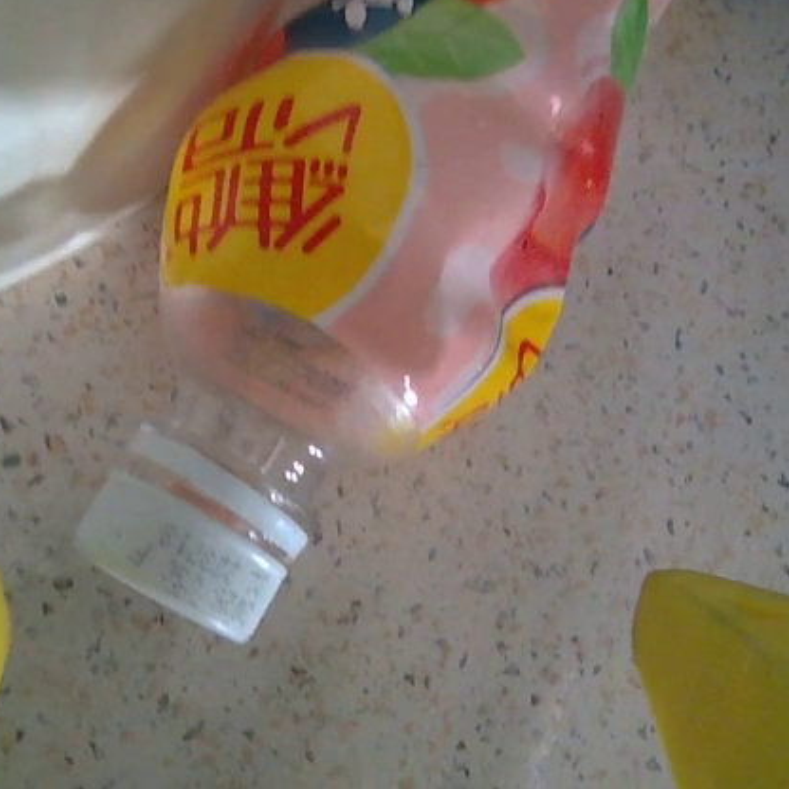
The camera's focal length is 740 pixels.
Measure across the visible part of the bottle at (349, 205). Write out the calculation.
Physical size ~ 6.6 cm
Edge pixels: (187, 137), (562, 296)
Apparent size = sqrt((562 - 187)**2 + (296 - 137)**2) = 407 px
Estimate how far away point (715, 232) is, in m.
0.194
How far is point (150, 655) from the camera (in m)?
0.133
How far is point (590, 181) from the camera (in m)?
0.120
